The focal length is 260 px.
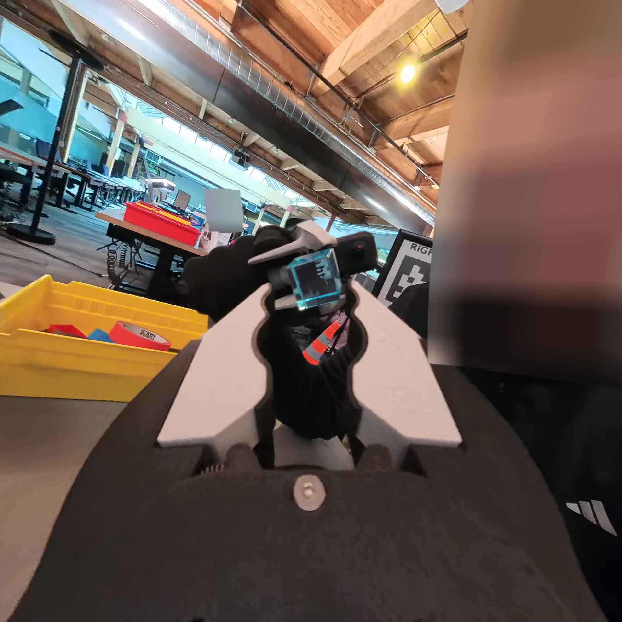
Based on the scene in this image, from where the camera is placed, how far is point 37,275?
7.007 ft

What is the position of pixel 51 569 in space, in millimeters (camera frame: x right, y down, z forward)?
(-43, 43, 43)

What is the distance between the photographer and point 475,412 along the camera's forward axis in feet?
0.223

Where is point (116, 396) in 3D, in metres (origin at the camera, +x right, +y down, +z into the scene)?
(-0.291, 0.128, 0.392)

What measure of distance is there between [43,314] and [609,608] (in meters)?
0.804

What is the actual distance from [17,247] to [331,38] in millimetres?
4043

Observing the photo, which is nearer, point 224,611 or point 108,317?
point 224,611

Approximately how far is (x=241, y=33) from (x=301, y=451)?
183.97 inches

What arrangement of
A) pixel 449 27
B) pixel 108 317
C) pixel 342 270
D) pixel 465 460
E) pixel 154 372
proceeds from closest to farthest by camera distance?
1. pixel 465 460
2. pixel 342 270
3. pixel 154 372
4. pixel 108 317
5. pixel 449 27

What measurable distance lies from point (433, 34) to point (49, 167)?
3.993m

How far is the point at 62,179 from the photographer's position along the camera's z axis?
4.249 metres

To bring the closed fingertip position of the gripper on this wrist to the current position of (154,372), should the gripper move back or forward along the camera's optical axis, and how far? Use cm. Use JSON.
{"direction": "forward", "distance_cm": 24.5}

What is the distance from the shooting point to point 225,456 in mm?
64

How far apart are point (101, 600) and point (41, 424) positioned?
0.420 metres

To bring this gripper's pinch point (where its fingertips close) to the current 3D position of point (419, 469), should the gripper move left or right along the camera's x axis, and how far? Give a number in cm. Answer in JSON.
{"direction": "right", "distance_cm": 2.3}

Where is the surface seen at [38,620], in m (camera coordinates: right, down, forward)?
(-0.040, 0.046, 0.038)

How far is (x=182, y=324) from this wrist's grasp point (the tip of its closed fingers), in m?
0.522

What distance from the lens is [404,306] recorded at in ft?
1.475

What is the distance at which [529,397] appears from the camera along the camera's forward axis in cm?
29.6

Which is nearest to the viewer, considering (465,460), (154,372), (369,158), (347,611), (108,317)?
(347,611)

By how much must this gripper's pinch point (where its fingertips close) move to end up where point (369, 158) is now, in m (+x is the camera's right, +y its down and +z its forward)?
(0.915, -2.377, 3.954)

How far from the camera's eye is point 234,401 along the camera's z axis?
71mm

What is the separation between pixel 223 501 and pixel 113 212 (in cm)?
217.0

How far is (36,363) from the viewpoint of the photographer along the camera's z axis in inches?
12.91

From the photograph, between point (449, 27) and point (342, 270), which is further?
point (449, 27)

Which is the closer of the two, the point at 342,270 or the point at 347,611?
the point at 347,611

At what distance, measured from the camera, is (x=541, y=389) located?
292 mm
